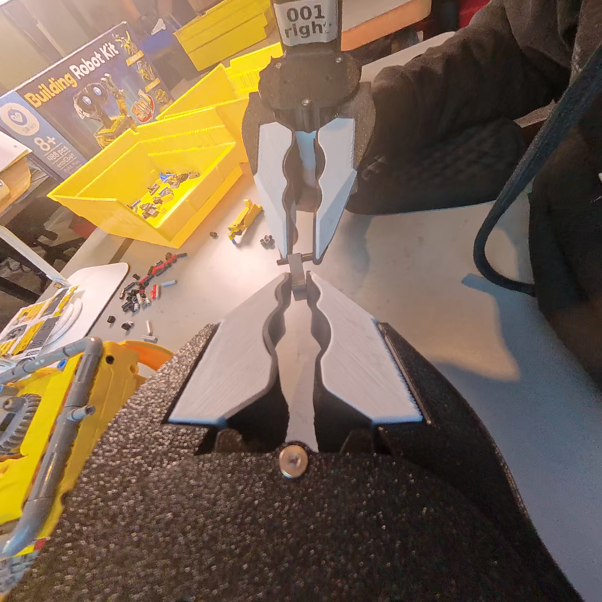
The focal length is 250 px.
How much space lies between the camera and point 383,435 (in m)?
0.061

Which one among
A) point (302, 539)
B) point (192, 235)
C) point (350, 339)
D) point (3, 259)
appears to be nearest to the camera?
point (302, 539)

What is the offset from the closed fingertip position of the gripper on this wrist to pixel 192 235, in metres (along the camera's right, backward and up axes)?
(-0.172, -0.249, 0.090)

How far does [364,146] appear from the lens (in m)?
0.163

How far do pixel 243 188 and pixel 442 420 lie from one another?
0.446 metres

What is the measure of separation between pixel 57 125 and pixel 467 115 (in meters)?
0.674

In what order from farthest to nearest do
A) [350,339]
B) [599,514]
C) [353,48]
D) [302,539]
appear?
1. [353,48]
2. [599,514]
3. [350,339]
4. [302,539]

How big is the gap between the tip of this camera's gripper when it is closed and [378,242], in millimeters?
141

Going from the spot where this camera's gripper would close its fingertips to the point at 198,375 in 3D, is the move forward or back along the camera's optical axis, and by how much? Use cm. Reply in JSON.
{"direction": "back", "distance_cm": 7.8}

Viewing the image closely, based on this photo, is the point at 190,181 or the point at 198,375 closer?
the point at 198,375

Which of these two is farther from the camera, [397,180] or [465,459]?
[397,180]

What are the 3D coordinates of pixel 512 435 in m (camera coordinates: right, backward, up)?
(0.122, -0.146, -0.078)

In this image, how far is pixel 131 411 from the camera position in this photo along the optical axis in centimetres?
6.5

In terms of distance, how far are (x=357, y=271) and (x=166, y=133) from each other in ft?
1.575

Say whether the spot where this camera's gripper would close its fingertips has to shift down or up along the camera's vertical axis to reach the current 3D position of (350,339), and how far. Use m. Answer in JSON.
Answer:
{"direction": "down", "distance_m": 0.028}

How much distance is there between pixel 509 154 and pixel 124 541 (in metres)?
0.346

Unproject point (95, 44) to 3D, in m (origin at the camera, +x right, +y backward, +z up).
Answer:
(-0.388, -0.477, 0.484)

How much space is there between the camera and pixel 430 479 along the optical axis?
0.162 ft

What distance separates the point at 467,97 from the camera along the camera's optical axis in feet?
0.870

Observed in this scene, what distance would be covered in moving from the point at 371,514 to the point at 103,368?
0.508 ft

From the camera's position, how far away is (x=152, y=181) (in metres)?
0.576

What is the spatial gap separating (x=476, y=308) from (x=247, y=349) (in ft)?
0.607

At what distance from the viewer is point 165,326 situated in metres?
0.305

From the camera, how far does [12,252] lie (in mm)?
1532

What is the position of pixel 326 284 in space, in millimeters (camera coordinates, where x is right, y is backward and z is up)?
(12, -121, 8)

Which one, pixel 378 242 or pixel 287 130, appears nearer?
pixel 287 130

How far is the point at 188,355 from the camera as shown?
0.082 m
